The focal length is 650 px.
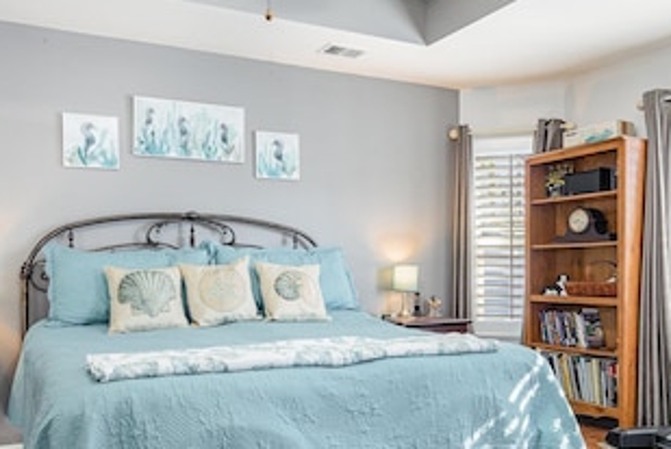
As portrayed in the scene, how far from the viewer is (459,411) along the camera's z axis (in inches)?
95.3

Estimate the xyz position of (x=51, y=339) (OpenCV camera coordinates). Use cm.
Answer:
(-135, 55, 301)

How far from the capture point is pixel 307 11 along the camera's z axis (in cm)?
393

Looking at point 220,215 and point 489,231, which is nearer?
point 220,215

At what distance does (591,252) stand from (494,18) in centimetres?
189

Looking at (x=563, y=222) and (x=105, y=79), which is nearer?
(x=105, y=79)

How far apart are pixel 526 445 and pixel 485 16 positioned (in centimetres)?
248

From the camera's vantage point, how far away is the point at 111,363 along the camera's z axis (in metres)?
2.14

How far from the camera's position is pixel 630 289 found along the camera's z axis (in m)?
4.18

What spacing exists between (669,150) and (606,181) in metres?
0.42

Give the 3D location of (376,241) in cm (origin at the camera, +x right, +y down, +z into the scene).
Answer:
(31, 15, 496)

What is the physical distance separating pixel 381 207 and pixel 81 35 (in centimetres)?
237

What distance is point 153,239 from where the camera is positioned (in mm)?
4178

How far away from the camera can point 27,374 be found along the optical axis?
2.83 meters

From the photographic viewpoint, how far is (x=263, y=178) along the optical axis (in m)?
4.57

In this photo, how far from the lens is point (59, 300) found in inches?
136

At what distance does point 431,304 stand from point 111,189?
2461mm

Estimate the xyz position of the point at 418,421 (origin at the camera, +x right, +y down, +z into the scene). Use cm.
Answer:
(30, 73, 234)

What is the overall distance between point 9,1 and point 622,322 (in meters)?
4.09

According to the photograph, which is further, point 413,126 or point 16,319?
point 413,126

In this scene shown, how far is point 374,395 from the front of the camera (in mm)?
2285
